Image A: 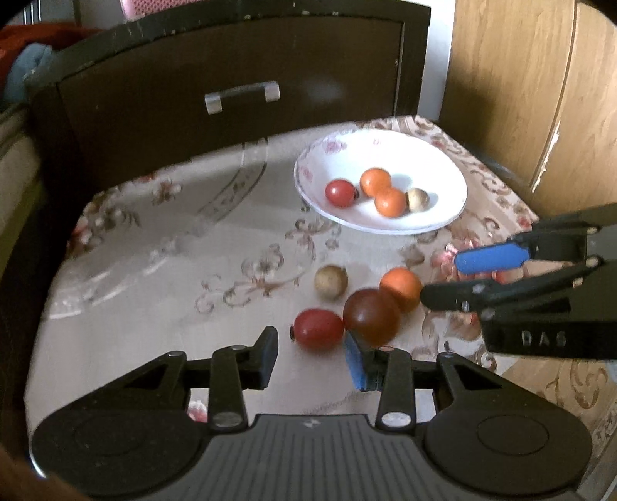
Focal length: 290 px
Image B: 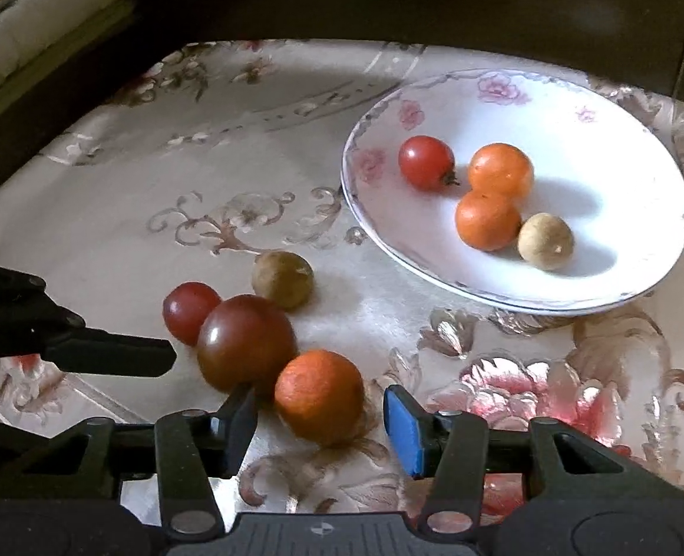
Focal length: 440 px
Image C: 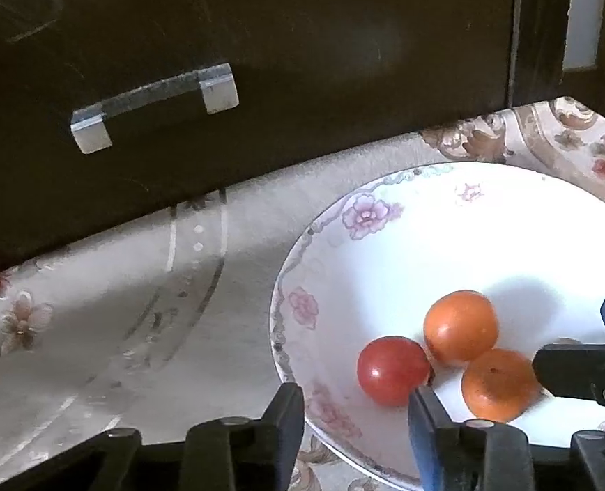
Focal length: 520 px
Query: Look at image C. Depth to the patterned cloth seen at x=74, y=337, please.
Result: The distance from the camera to the patterned cloth seen at x=74, y=337 is 27cm.
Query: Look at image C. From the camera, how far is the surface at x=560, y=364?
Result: The scene depth at the surface at x=560, y=364 is 15cm.
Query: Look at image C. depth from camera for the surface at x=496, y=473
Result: Seen from the camera, the surface at x=496, y=473 lies at a depth of 8cm.
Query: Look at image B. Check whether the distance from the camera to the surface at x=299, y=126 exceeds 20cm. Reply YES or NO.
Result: YES
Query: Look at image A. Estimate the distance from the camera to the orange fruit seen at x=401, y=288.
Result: Along the camera's viewing axis, the orange fruit seen at x=401, y=288 is 20cm out.
